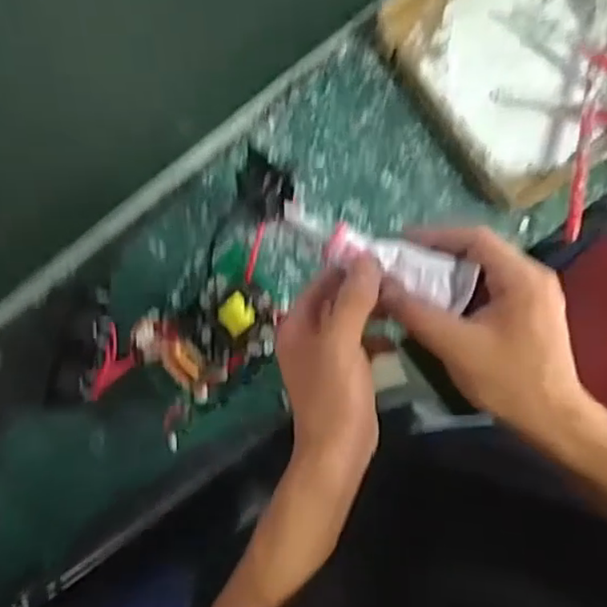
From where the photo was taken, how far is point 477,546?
14.06 inches

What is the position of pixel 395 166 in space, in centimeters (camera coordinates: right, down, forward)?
(8.8, -13.8, 65.1)

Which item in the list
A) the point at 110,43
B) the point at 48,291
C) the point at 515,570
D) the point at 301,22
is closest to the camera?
the point at 515,570

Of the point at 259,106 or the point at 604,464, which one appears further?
the point at 259,106

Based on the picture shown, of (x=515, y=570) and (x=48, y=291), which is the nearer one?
(x=515, y=570)

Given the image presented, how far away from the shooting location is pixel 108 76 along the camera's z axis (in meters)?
0.958

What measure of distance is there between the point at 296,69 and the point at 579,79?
0.895ft

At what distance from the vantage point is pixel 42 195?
888mm

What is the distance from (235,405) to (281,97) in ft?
1.064

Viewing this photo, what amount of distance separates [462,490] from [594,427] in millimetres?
80

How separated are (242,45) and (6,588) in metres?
0.923

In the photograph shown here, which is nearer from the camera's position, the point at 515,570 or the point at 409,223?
the point at 515,570

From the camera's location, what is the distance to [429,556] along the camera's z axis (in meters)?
0.361

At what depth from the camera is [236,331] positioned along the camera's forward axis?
1.999 ft

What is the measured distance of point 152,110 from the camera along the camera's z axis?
40.26 inches

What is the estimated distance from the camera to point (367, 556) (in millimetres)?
366

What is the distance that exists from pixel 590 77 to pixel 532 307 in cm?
38.7

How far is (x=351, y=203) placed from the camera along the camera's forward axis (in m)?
0.648

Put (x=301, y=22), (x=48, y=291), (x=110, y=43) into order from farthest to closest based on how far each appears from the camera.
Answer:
(x=301, y=22) → (x=110, y=43) → (x=48, y=291)

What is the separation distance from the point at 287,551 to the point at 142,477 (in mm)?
323

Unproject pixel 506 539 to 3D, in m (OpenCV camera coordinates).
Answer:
(0.111, 0.133, 0.354)

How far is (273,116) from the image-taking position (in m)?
0.643

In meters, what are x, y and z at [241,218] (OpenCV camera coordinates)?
(-0.068, -0.087, 0.632)
